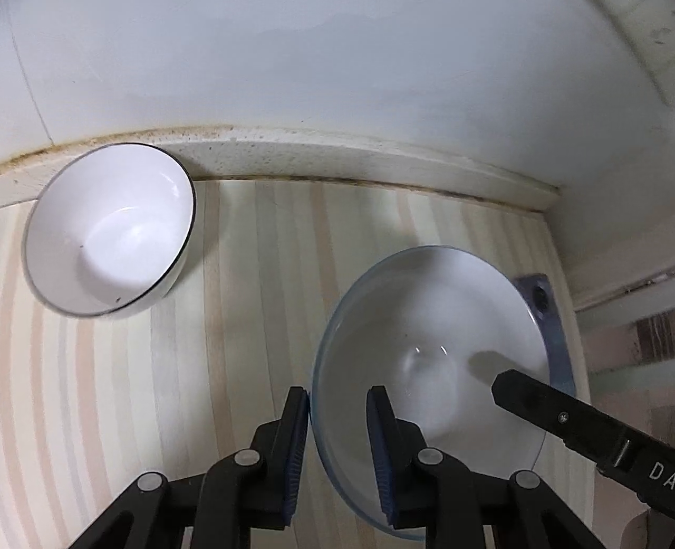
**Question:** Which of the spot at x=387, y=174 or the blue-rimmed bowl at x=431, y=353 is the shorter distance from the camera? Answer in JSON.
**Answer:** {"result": "blue-rimmed bowl at x=431, y=353"}

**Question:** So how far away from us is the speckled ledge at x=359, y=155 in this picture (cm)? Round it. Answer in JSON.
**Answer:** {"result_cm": 27}

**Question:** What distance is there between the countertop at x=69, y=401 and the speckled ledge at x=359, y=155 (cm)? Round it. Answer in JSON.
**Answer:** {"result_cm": 30}

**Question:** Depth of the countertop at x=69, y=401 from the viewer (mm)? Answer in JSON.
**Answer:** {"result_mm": 152}

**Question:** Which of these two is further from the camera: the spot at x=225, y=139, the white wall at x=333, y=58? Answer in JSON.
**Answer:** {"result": "spot at x=225, y=139"}

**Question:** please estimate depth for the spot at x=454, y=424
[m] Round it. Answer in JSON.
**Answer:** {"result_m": 0.15}

